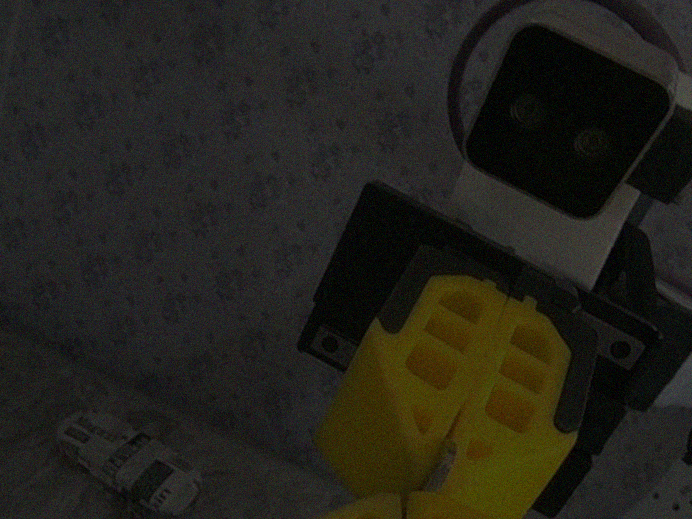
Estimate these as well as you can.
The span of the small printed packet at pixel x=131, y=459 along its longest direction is 0.16m.
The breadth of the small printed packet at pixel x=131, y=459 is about 0.06m.
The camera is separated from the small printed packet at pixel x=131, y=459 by 0.61m.
